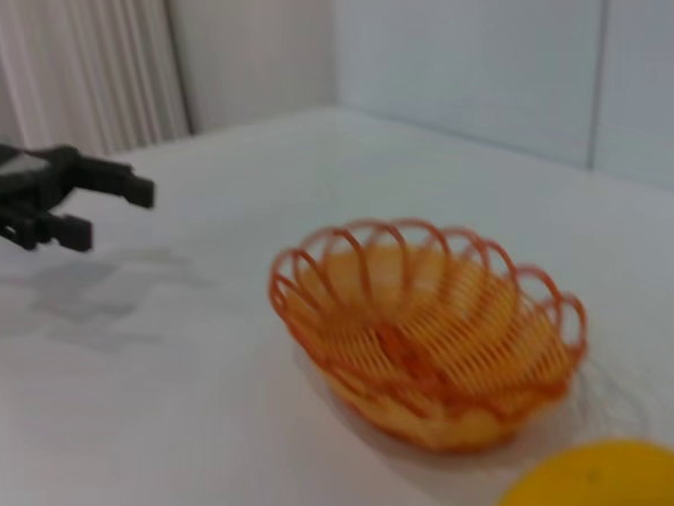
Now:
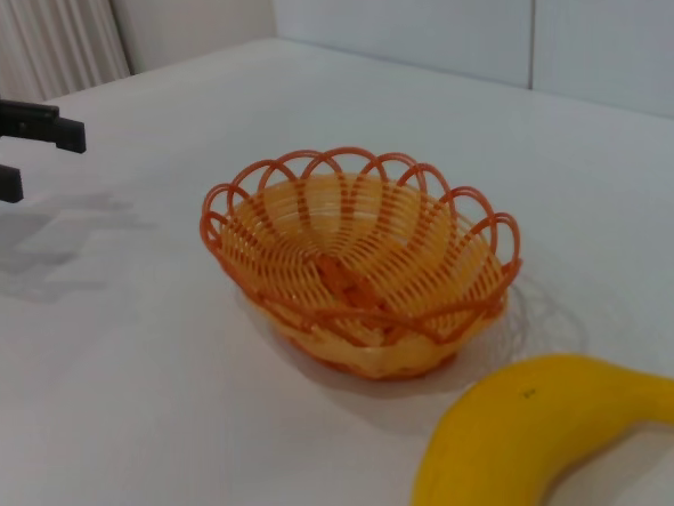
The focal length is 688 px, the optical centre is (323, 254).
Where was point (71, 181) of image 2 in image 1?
[134, 233]
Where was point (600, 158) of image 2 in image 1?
[659, 240]
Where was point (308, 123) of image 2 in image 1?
[364, 190]
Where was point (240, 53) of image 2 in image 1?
[297, 119]
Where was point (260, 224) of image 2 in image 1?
[324, 289]
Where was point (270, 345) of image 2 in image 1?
[327, 408]
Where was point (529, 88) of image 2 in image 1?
[589, 168]
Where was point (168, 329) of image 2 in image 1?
[226, 385]
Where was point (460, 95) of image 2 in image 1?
[515, 170]
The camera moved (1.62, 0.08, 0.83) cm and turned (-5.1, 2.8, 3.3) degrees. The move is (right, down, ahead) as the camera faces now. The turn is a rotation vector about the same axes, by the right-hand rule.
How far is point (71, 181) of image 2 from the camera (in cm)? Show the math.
In image 1: (134, 233)
Lens distortion: small
Corrected for the turn = (134, 233) rotated by (5.1, -2.8, -3.3) degrees = (93, 183)
Shift in x = 93 - 71 = 22 px
Pixels from centre = 93 - 323 = -230 px
Depth = (focal length * move right - pixels from centre * move ahead) / shift = (688 * 1.62 - (-230) * 0.83) / 22 = (1114.56 - (-190.9)) / 22 = 1305.46 / 22 = 59.3 cm
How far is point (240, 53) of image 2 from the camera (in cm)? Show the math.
In image 1: (297, 119)
Lens distortion: small
Corrected for the turn = (297, 119) rotated by (5.1, -2.8, -3.3) degrees = (253, 56)
Shift in x = 253 - 240 = 13 px
Pixels from centre = 253 - 323 = -70 px
Depth = (focal length * move right - pixels from centre * move ahead) / shift = (688 * 1.62 - (-70) * 0.83) / 13 = (1114.56 - (-58.1)) / 13 = 1172.66 / 13 = 90.2 cm
